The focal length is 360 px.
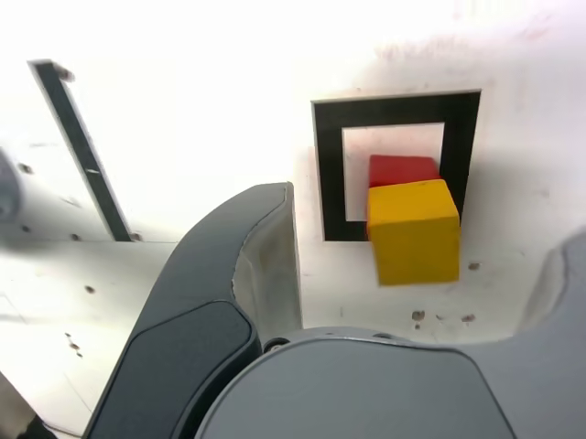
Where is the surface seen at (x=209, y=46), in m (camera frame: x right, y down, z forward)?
(-0.049, -0.106, 0.216)

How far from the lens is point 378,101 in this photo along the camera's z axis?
0.216 metres

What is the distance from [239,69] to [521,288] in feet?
0.847

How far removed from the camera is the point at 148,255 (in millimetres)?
321

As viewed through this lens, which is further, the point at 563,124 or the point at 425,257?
the point at 563,124

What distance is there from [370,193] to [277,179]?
80 millimetres

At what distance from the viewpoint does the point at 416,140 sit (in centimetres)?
22.4

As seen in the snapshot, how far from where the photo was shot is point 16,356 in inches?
18.28

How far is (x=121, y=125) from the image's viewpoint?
255 mm

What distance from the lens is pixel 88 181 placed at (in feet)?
0.944

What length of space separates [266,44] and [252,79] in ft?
0.073

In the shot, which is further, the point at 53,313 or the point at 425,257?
the point at 53,313

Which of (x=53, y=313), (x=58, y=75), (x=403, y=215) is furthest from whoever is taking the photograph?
(x=53, y=313)

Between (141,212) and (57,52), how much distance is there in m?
0.125

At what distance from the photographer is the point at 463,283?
0.276 metres

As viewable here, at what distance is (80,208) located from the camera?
0.999 feet

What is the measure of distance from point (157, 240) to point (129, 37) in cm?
15.9

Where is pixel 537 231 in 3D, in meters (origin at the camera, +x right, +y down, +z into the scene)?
(0.170, 0.008, 0.243)

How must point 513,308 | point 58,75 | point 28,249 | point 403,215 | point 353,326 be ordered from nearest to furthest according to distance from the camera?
point 403,215 < point 58,75 < point 513,308 < point 353,326 < point 28,249

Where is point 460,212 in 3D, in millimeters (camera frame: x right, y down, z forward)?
(117, -5, 245)

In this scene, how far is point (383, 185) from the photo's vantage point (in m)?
0.206

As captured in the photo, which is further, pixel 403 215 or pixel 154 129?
pixel 154 129

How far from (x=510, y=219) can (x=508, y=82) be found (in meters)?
0.092
